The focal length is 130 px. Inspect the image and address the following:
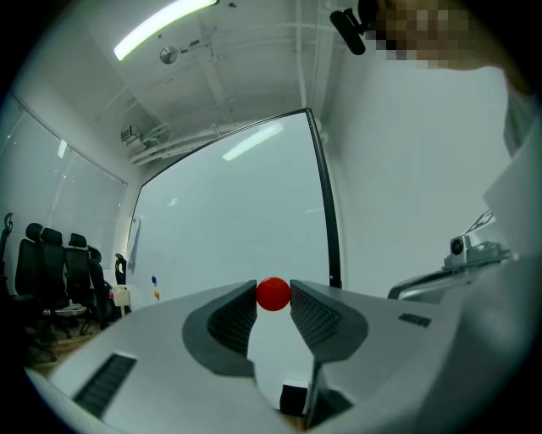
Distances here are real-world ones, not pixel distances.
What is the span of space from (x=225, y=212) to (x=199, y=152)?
0.35 m

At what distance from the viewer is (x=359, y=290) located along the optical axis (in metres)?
1.11

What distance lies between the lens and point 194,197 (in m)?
0.40

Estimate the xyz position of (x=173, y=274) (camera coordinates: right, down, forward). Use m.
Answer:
(-0.333, 0.192, 0.348)

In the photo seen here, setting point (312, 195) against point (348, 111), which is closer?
point (312, 195)

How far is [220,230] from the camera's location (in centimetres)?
32.3

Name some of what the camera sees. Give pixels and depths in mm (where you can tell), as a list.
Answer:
- big whiteboard (229,220): 321 mm
- small red ball magnet (273,292)

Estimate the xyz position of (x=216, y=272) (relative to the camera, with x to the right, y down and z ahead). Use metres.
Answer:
(-0.141, 0.140, 0.295)

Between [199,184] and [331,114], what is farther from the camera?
[331,114]

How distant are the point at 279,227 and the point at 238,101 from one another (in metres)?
2.41

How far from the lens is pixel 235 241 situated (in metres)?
0.30

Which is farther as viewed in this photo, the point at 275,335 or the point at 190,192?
the point at 190,192

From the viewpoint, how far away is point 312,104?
1.46 metres

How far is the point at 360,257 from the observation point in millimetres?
1194

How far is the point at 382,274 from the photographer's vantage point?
2.763 ft

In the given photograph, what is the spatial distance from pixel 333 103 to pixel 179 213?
2.47 m

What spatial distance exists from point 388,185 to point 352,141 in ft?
2.51

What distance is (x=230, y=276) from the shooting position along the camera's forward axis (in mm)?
279
